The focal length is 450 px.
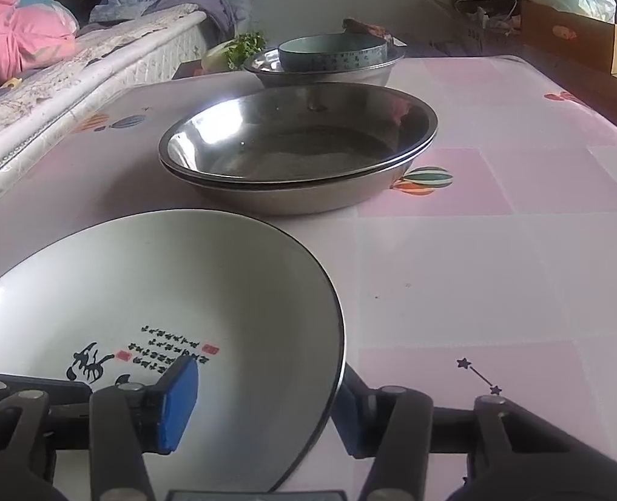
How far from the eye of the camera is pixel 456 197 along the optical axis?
284 mm

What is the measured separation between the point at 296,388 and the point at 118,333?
3.56 inches

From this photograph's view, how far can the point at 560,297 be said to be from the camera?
0.666ft

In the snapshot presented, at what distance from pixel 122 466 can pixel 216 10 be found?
66.39 inches

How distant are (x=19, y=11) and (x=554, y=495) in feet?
4.07

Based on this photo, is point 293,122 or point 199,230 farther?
point 293,122

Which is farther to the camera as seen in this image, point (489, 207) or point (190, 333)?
point (489, 207)

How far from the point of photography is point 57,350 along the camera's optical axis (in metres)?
0.17

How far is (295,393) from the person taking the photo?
0.14 m

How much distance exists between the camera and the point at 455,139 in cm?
35.7

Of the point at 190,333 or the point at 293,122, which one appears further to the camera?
the point at 293,122

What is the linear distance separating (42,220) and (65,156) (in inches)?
5.72

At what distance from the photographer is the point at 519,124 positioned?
1.236ft

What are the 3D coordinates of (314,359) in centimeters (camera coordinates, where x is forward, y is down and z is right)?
(14.3, 3.5, 0.2)

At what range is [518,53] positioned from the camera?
1433mm

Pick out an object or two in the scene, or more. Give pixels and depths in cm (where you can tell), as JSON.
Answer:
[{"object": "teal bowl", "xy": [332, 52]}, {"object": "pink table", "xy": [523, 285], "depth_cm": 21.3}, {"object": "white plate", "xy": [141, 304], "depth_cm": 19.3}, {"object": "steel basin", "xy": [269, 70]}]

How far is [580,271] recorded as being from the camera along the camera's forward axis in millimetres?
216

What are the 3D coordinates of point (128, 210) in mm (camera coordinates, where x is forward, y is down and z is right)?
(312, -30, -131)
